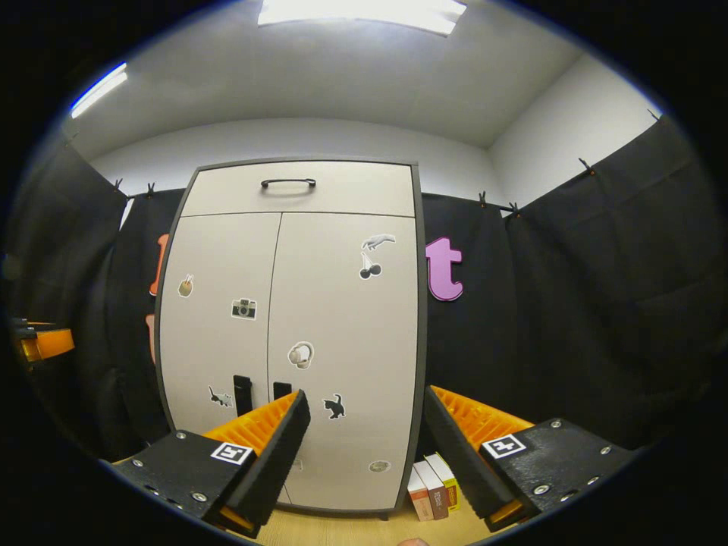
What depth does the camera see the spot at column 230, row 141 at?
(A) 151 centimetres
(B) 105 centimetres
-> (A)
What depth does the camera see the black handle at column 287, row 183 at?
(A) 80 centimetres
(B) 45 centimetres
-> (B)
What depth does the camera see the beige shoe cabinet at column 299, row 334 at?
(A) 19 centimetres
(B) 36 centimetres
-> (B)
